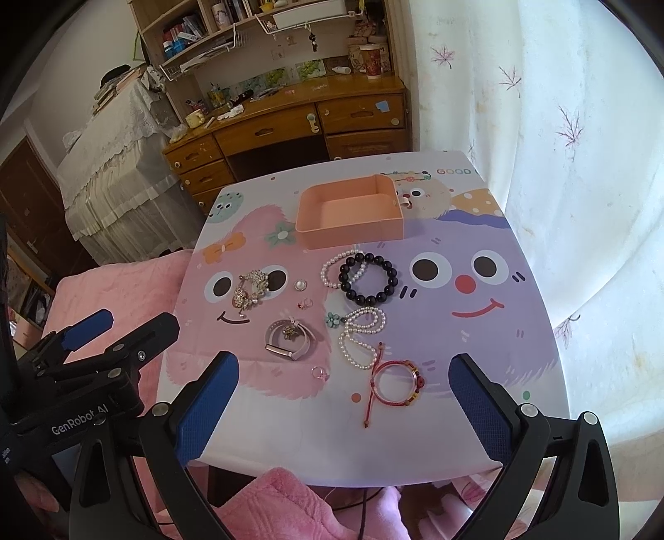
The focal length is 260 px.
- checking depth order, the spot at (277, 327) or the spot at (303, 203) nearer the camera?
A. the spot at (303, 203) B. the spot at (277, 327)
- B
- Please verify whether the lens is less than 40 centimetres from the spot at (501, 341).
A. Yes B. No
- A
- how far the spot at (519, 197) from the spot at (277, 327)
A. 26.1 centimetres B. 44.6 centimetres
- B
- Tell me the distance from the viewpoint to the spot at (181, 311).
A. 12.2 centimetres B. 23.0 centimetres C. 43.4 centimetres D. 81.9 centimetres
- C
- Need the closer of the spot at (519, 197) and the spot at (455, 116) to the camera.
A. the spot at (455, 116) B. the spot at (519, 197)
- B
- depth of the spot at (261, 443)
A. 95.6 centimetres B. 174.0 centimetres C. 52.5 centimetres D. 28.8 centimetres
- D
